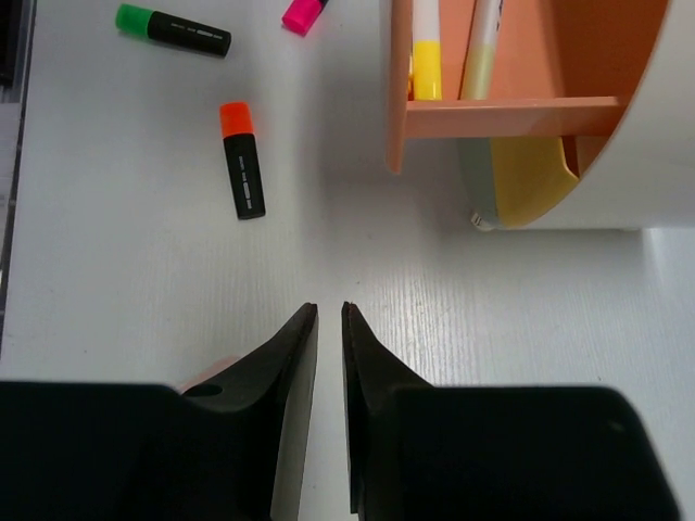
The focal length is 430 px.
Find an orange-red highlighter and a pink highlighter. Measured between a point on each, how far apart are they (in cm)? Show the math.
Orange-red highlighter: at (235, 114), depth ≈ 36.9 cm
Pink highlighter: at (300, 24), depth ≈ 39.5 cm
Gap across the image ≈ 10.9 cm
Depth gap = 39.5 − 36.9 = 2.6 cm
Straight-line distance = √(gap across the image² + depth gap²) = √(10.9² + 2.6²) = 11.2 cm
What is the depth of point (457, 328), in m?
0.350
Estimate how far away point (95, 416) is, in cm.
3.2
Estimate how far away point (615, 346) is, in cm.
34.8
